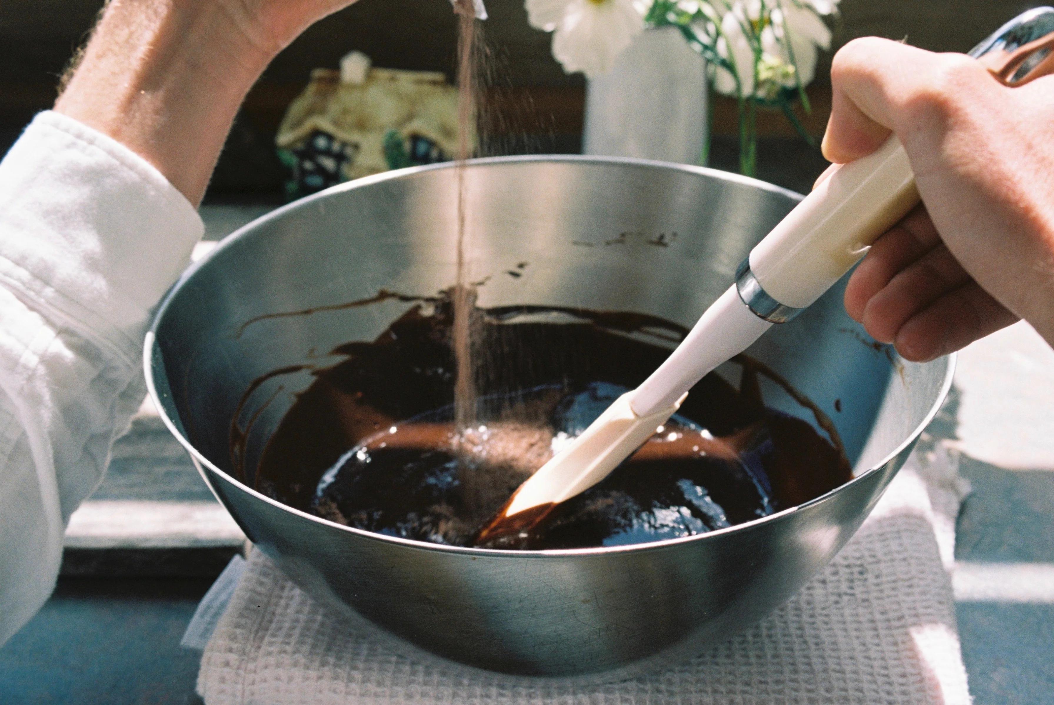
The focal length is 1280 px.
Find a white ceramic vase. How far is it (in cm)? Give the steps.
Position in the image: (649, 102)
Edge pixels: (614, 155), (687, 43)
Size in the image = √((687 - 614)² + (155 - 43)²) = 134 px
Physical size ≈ 6.4 cm
Distance from the camera = focal length · physical size / size in the image = 1280 · 6.4 / 134 = 61.1 cm
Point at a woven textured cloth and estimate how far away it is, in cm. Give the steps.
Position in the image: (762, 663)
Edge pixels: (198, 679), (952, 605)
Size in the image = √((952 - 198)² + (679 - 605)²) = 758 px
Physical size ≈ 24.2 cm
Distance from the camera = focal length · physical size / size in the image = 1280 · 24.2 / 758 = 40.9 cm
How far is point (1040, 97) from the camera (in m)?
0.321
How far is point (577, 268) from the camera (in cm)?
53.0
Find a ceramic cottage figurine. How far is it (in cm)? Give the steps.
Position in the image: (366, 123)
Edge pixels: (277, 144), (456, 100)
Size in the image = √((456 - 277)² + (144 - 100)²) = 184 px
Physical size ≈ 10.0 cm
Distance from the camera = focal length · physical size / size in the image = 1280 · 10.0 / 184 = 69.6 cm
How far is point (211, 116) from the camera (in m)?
0.434
